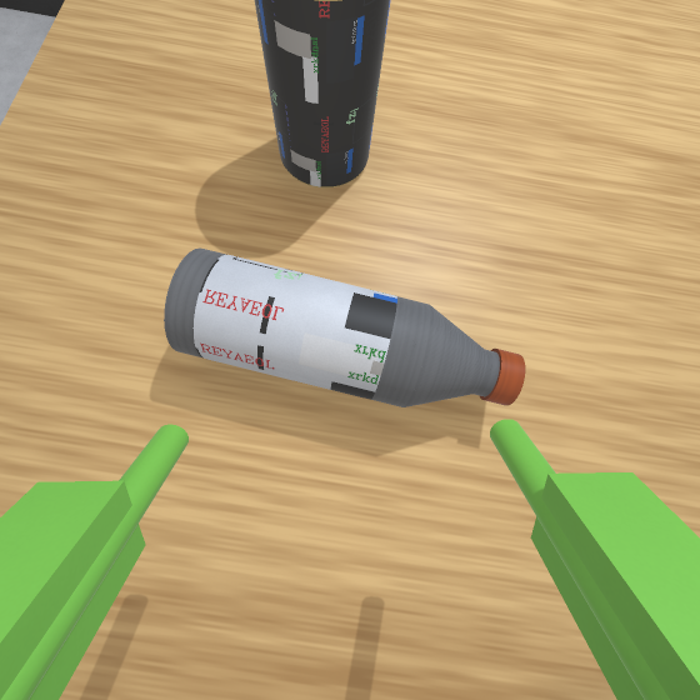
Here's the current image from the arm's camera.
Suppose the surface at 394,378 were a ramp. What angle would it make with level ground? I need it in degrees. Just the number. 43
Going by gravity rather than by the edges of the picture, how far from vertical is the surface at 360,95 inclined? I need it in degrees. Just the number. 0
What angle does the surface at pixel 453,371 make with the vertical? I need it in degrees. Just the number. 55
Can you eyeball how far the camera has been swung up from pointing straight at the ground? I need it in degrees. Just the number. 15
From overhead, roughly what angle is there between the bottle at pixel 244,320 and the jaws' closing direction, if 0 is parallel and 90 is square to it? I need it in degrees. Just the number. 14
